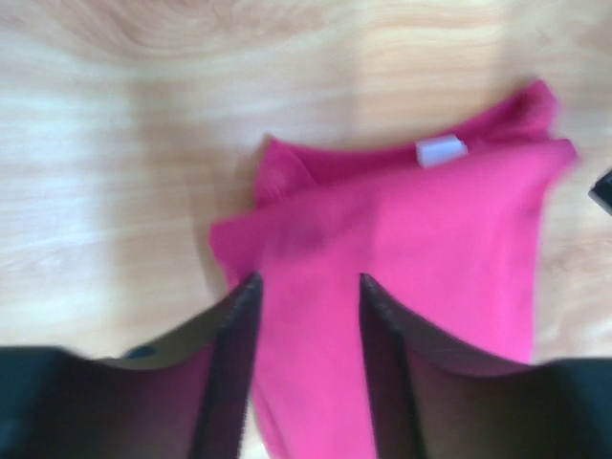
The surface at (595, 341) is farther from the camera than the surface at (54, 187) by 9 in.
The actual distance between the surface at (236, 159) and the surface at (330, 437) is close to 7 in.
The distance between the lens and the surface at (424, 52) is 7 in.
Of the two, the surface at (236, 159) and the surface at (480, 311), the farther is the surface at (480, 311).
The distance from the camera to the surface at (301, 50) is 7 in.
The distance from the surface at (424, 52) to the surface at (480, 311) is 6 in.
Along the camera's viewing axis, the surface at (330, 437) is 9 in out.
